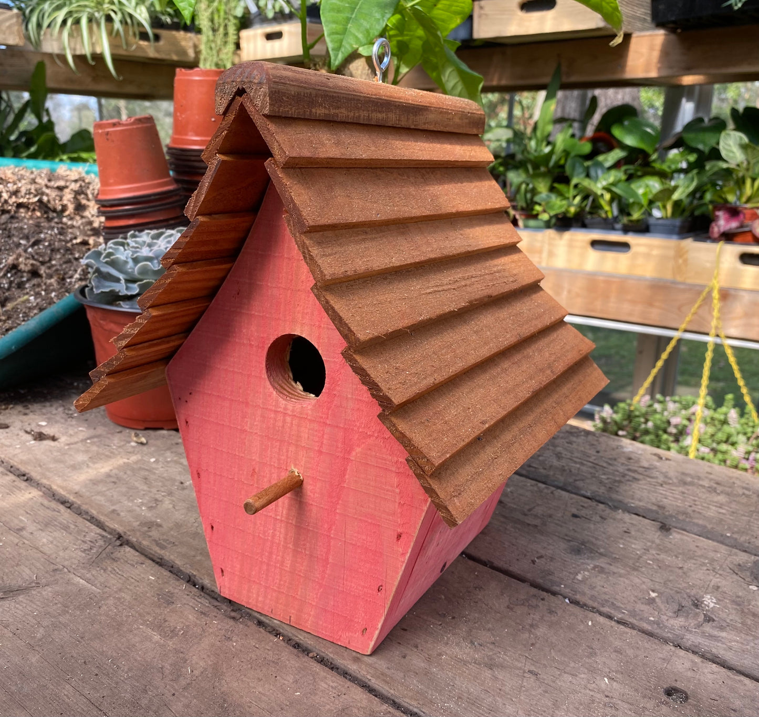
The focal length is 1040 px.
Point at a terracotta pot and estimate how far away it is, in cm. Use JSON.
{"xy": [142, 402], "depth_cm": 65.9}
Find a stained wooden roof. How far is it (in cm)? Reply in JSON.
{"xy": [380, 271], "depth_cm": 45.6}
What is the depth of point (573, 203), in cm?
92.3
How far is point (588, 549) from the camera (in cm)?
56.1
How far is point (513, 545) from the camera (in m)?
0.562
